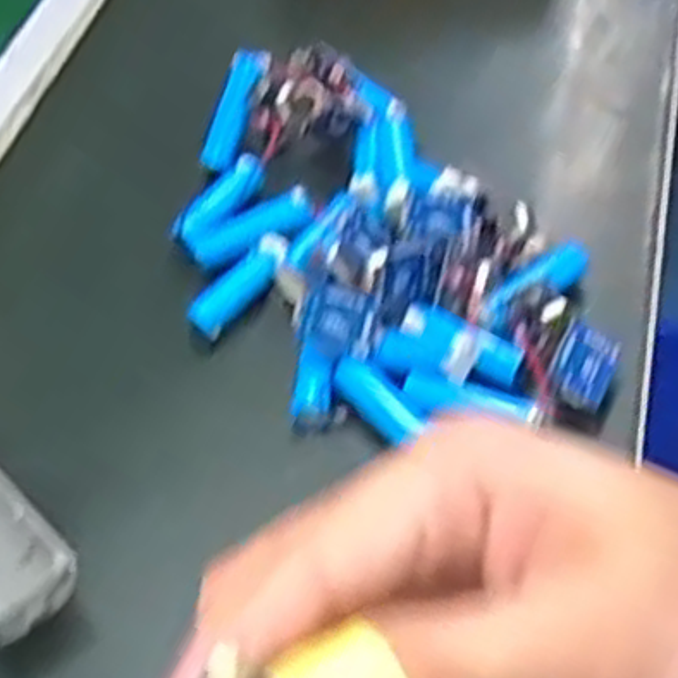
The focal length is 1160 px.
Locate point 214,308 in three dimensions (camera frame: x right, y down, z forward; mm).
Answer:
(-49, -12, 454)

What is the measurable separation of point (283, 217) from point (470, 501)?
0.28 m

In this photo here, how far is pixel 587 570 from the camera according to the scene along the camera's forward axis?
0.671 feet

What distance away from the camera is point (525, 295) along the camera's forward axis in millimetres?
426

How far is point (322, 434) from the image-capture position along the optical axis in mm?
428

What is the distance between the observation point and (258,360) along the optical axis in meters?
0.46

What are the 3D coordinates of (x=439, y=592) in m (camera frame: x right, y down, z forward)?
(0.018, 0.046, 0.210)

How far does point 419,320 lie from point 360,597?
24.1cm

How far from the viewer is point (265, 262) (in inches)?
18.38

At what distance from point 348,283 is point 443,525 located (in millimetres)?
245

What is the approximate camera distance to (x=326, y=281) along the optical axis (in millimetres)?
453

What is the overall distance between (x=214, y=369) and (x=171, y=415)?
2.5cm

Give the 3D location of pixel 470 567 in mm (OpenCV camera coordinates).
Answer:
(24, 42, 211)

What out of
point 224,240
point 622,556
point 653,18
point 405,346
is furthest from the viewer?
point 653,18

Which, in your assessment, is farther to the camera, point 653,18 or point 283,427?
point 653,18

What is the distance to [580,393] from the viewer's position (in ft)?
1.35

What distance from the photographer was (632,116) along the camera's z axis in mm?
520

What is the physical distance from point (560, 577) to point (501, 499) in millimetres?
18

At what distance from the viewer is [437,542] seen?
208mm

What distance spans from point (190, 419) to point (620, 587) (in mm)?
272

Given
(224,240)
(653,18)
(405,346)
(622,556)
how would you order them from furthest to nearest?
1. (653,18)
2. (224,240)
3. (405,346)
4. (622,556)

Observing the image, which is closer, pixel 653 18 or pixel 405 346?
pixel 405 346

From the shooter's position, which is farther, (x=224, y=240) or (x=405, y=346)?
(x=224, y=240)
